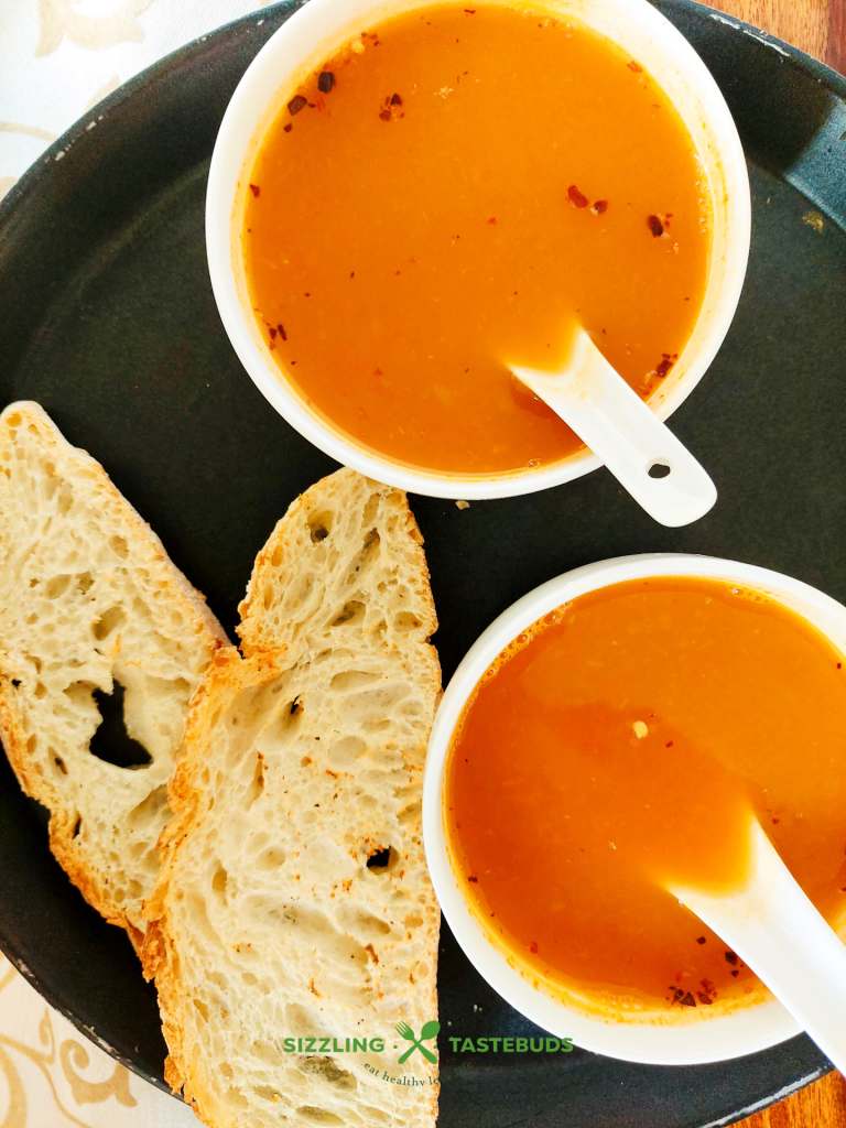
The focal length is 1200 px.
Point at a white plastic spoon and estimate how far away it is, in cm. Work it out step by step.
Position in the image: (624, 435)
Edge pixels: (513, 366), (703, 514)
Span in the image = sqrt((703 - 513)^2 + (514 - 366)^2) = 241 px
Actual span: about 5.6 cm
Distance from the camera = focal length * actual span / span in the image = 1200 * 5.6 / 241 = 27.9 cm
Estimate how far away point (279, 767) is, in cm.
34.1
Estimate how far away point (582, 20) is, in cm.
28.6
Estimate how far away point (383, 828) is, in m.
0.343
